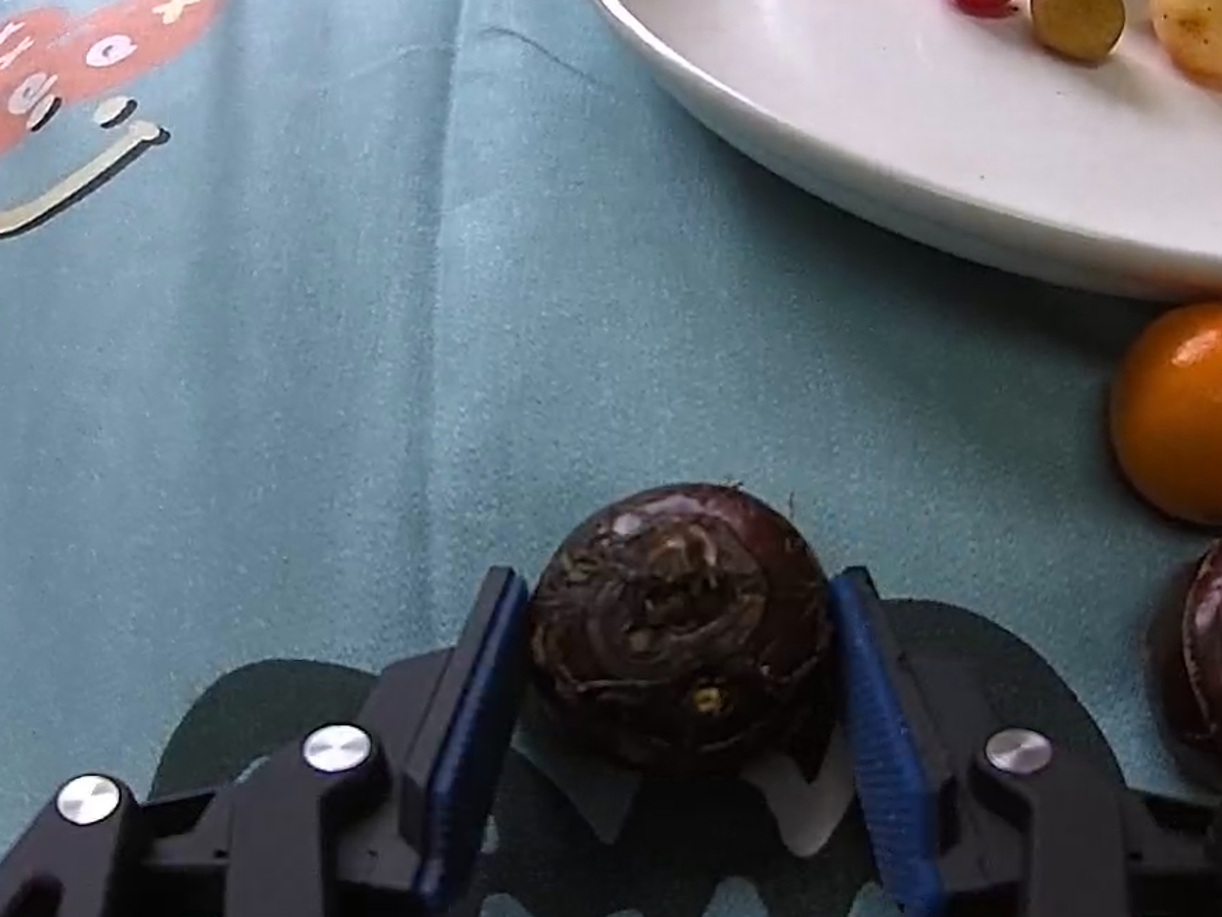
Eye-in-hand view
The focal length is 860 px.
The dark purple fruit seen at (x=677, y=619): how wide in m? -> approx. 0.039m
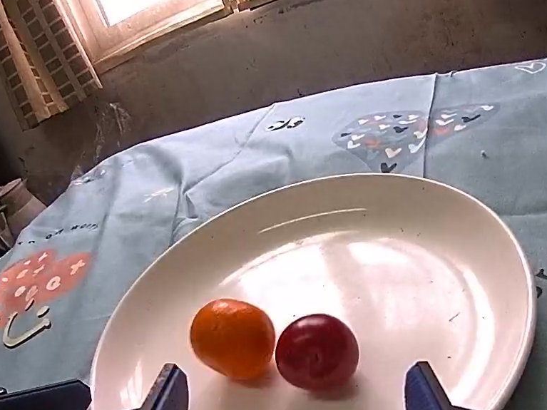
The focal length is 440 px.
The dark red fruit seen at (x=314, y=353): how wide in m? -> approx. 0.040m
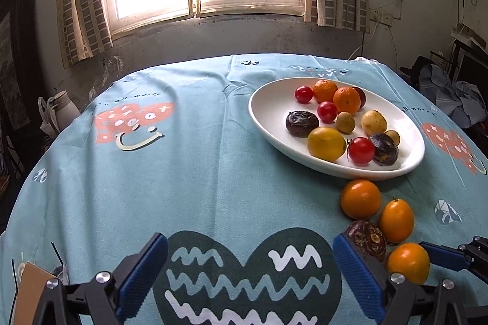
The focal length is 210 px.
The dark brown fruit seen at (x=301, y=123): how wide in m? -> approx. 0.043m
